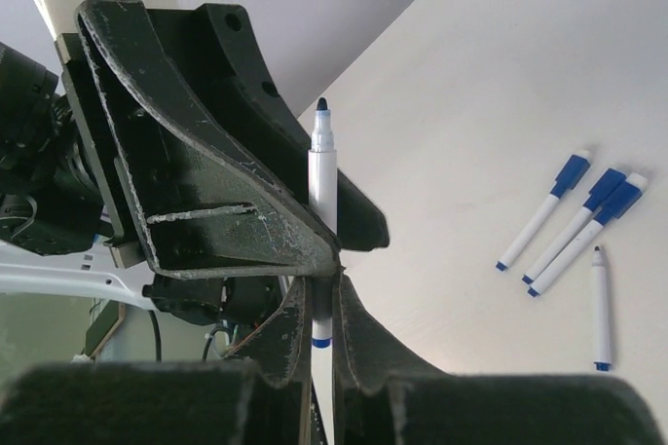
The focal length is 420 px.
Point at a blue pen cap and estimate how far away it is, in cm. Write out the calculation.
Position in the image: (575, 166)
Opposite edges: (555, 195), (586, 152)
Size in the image = √((586 − 555)² + (195 − 152)²) = 53 px
Actual size ≈ 4.4 cm
Distance = focal length × actual size / size in the image = 420 × 4.4 / 53 = 34.9 cm
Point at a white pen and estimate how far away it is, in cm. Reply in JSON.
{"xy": [599, 267], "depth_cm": 29.5}
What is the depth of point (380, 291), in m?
0.42
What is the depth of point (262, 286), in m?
0.51
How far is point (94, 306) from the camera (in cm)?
94.2
